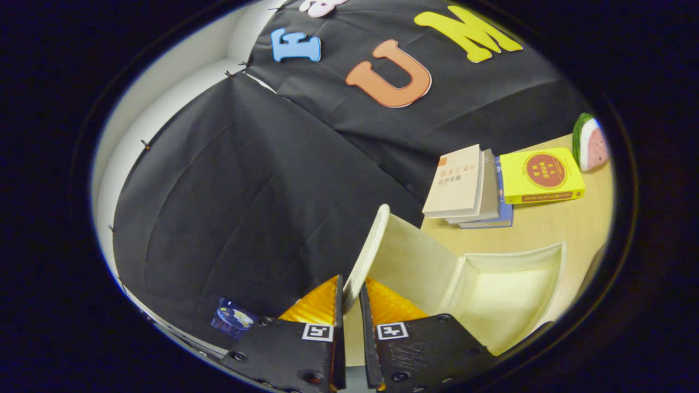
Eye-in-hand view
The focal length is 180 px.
Does the point at (378, 116) fall at a range of less than 13 inches from the camera?
[1] Yes
[2] No
[2] No

How far does the point at (471, 192) lie from the point of view of this shot?
[1] 15 inches
[2] 5 inches
[3] 7 inches
[4] 10 inches
[1] 15 inches

Does the point at (402, 177) or the point at (460, 253) sit farther from the camera?
[1] the point at (402, 177)
[2] the point at (460, 253)
[1] the point at (402, 177)

What depth does the camera see the point at (475, 157) at?
[1] 18 inches
[2] 8 inches
[3] 85 inches
[4] 39 inches
[1] 18 inches

